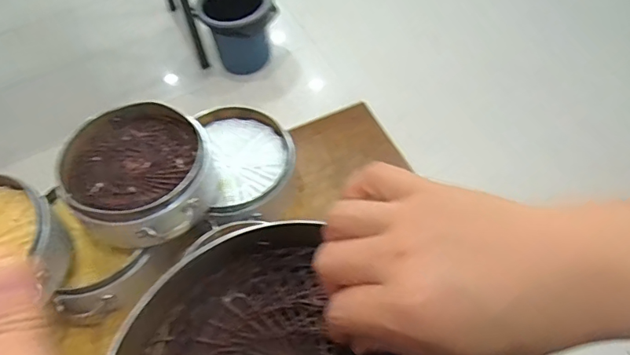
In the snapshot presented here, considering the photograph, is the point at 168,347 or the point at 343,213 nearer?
the point at 343,213

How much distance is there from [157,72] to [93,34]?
58.6cm

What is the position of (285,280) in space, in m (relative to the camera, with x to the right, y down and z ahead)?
(-0.017, 0.061, 0.283)

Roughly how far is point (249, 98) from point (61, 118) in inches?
28.49

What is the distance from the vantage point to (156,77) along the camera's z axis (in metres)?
1.939

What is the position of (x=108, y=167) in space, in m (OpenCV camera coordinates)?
(-0.275, -0.013, 0.644)

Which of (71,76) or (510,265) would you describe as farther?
(71,76)

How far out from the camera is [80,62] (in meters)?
2.038

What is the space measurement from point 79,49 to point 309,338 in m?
2.356

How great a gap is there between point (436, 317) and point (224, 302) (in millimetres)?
135

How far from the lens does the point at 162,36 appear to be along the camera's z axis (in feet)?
6.597

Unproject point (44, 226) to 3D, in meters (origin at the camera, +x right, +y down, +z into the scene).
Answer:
(-0.335, 0.061, 0.598)

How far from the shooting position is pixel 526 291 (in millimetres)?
192

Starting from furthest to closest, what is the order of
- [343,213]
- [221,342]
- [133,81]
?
[133,81] > [221,342] > [343,213]

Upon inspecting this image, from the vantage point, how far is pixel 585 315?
19.1cm

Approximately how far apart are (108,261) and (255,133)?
28.4 cm

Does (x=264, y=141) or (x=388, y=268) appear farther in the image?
(x=264, y=141)

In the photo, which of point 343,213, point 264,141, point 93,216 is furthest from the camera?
point 264,141

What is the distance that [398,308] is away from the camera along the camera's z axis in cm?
19.5

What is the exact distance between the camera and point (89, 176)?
63.5 centimetres

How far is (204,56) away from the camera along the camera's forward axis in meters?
1.918

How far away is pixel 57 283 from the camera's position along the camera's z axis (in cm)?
61.0

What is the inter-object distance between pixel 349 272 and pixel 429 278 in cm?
4.2
